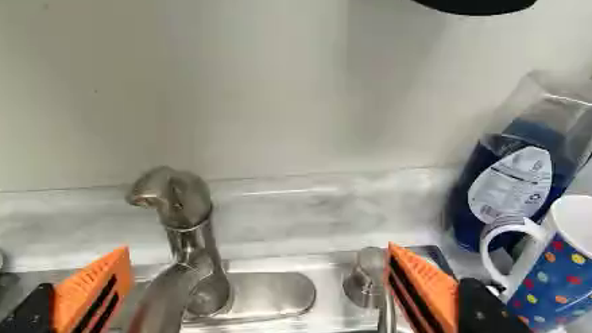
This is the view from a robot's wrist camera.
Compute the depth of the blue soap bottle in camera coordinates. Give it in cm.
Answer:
Roughly 29.3 cm from the viewpoint.
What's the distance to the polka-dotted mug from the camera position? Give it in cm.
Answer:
Roughly 27.9 cm from the viewpoint.
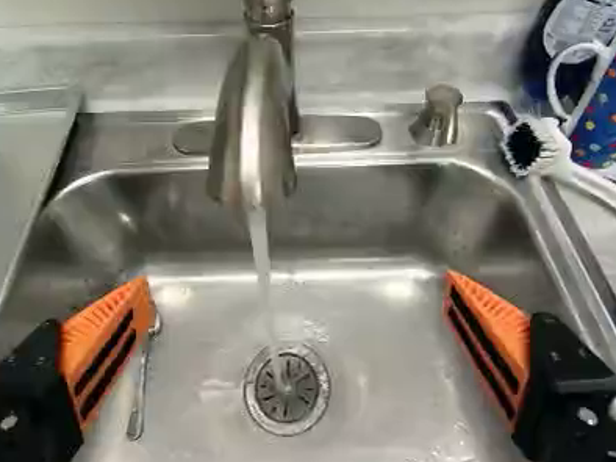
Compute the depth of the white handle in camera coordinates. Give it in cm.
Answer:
Roughly 36.1 cm from the viewpoint.
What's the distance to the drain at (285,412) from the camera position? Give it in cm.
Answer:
Roughly 48.7 cm from the viewpoint.
